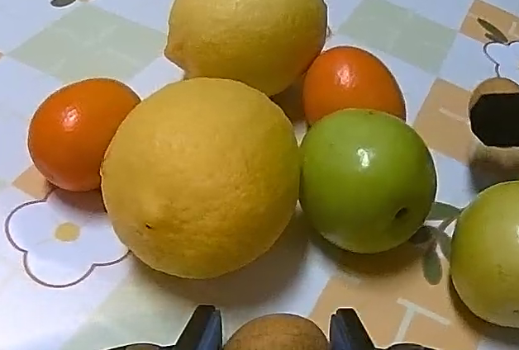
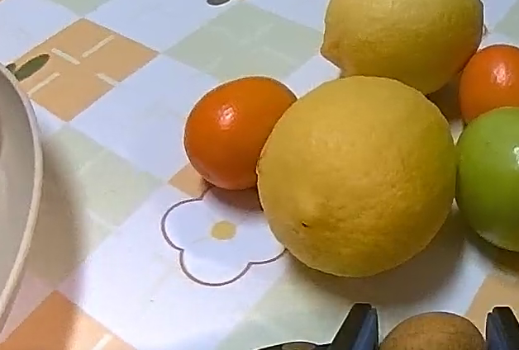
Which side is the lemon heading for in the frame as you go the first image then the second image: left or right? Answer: right
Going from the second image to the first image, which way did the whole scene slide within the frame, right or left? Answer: left
